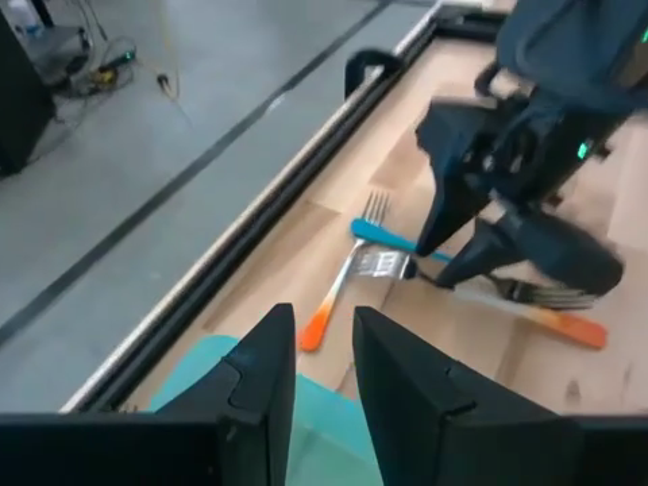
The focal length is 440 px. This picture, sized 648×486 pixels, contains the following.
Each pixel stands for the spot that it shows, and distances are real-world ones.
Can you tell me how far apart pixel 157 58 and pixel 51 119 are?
2.457 ft

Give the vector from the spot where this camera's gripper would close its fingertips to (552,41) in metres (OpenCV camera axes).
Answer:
(0.112, -0.120, 0.117)

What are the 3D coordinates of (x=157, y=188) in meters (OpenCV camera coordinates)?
(-0.718, -0.235, 1.821)

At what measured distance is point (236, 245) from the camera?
408mm

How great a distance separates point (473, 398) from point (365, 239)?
35.3 centimetres

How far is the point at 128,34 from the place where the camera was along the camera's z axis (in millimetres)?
2910

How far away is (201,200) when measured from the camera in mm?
1747

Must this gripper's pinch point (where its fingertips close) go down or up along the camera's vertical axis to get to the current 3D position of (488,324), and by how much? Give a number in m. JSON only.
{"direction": "down", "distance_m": 0.044}

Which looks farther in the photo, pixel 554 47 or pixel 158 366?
pixel 158 366

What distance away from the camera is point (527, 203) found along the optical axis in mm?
302

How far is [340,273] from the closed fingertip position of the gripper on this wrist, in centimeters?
28.1

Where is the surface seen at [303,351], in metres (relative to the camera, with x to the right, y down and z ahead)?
(-0.017, 0.086, 0.344)

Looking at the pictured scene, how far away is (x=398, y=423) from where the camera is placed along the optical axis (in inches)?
2.91

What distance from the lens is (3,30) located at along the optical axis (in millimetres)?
1926

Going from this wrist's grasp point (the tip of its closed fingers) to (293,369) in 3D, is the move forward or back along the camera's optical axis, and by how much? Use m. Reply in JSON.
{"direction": "back", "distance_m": 0.025}

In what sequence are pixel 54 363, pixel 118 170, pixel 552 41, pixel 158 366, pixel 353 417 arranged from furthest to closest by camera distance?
1. pixel 118 170
2. pixel 54 363
3. pixel 158 366
4. pixel 353 417
5. pixel 552 41

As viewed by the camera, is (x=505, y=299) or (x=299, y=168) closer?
(x=505, y=299)

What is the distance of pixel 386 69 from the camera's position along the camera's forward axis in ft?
1.938

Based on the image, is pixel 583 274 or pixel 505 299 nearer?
pixel 583 274

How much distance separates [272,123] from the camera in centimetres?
206.5

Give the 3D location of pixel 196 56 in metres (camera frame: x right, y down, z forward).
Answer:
(-0.785, -1.145, 2.618)

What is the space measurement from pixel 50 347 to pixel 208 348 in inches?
53.65

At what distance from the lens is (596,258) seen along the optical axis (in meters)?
0.264

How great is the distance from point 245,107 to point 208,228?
0.839 metres

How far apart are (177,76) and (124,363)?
2487mm

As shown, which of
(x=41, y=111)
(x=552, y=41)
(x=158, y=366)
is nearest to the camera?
(x=552, y=41)

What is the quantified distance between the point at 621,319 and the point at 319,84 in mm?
2119
